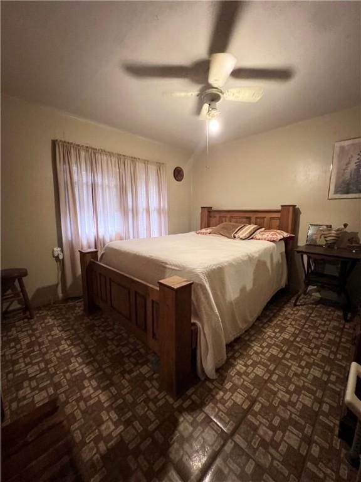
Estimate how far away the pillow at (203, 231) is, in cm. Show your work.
Edges: (196, 232), (212, 230)
Actual span ≈ 28.3 cm
Apparent span = √((212 - 196)² + (232 - 230)²) = 16 px
Focal length ≈ 190 px
Distance = focal length × actual span / apparent span = 190 × 28.3 / 16 = 336.1 cm
